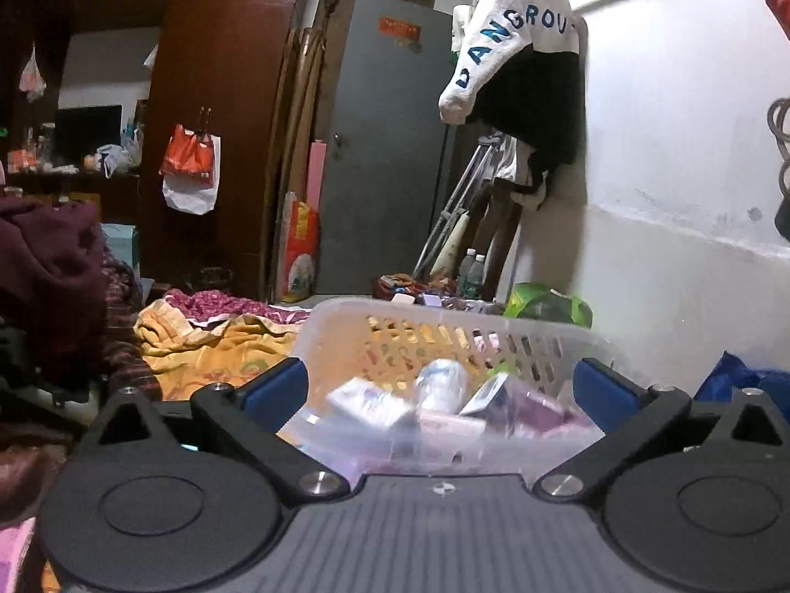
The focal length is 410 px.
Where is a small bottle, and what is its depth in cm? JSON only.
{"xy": [443, 376], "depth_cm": 33.5}
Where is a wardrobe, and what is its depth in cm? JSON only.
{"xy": [220, 98], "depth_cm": 183.5}
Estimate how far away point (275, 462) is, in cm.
6.5
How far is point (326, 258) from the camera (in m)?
2.573
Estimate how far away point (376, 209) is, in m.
2.595
